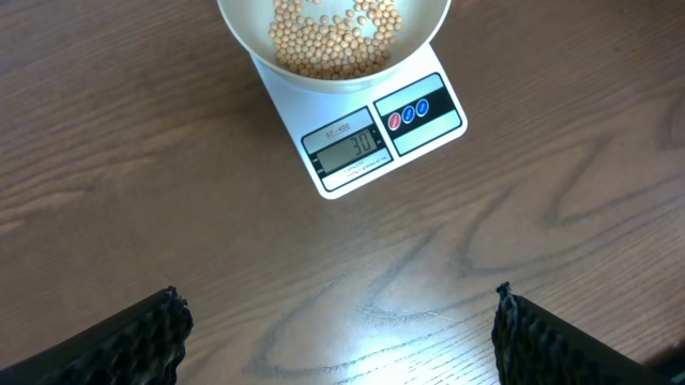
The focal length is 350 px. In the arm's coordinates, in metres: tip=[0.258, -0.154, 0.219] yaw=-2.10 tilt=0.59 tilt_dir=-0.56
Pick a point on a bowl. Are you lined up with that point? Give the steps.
Bowl: at (246, 39)
Going straight down, the gripper lands at: (338, 261)
Offset right in the image ≈ -0.067 m
Offset up in the image ≈ 0.161 m
Image right, in the arm's axes = (cos(yaw), sin(yaw)) = (cos(-2.10), sin(-2.10)) = (-0.505, -0.863)
Image up, in the arm's axes = (-sin(yaw), cos(yaw)) = (0.863, -0.505)
Move = offset right × image right + offset up × image up = -0.067 × (-0.505, -0.863) + 0.161 × (0.863, -0.505) = (0.173, -0.023) m
Target = tip + move = (0.258, -0.154) + (0.173, -0.023) = (0.431, -0.177) m
Distance to move = √(0.173² + (-0.023)²) = 0.175 m
Lined up (within 0.02 m)? 0.175 ≥ 0.02, so no
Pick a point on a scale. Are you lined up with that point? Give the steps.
Scale: at (441, 118)
Going straight down, the gripper lands at: (338, 261)
Offset right in the image ≈ 0.093 m
Offset up in the image ≈ 0.131 m
Image right, in the arm's axes = (cos(yaw), sin(yaw)) = (cos(-2.10), sin(-2.10)) = (-0.505, -0.863)
Image up, in the arm's axes = (-sin(yaw), cos(yaw)) = (0.863, -0.505)
Move = offset right × image right + offset up × image up = 0.093 × (-0.505, -0.863) + 0.131 × (0.863, -0.505) = (0.066, -0.146) m
Target = tip + move = (0.258, -0.154) + (0.066, -0.146) = (0.324, -0.300) m
Distance to move = √(0.066² + (-0.146)²) = 0.160 m
Lined up (within 0.02 m)? 0.160 ≥ 0.02, so no
